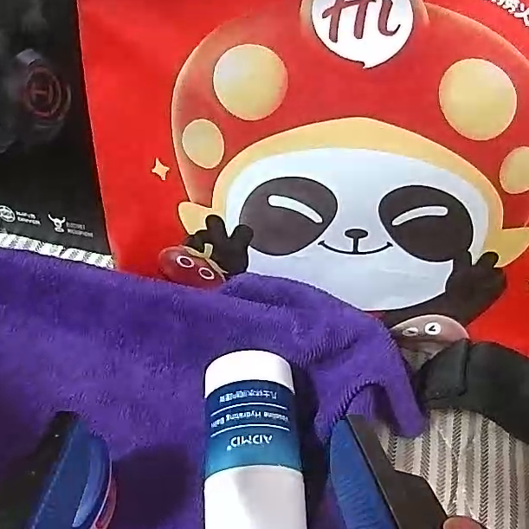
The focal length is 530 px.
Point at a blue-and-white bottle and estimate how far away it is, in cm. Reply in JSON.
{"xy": [253, 453], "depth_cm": 17.6}
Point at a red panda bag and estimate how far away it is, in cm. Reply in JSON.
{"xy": [372, 46], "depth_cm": 15.4}
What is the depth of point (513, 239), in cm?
18.9
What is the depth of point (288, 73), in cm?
17.0
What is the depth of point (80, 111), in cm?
22.4
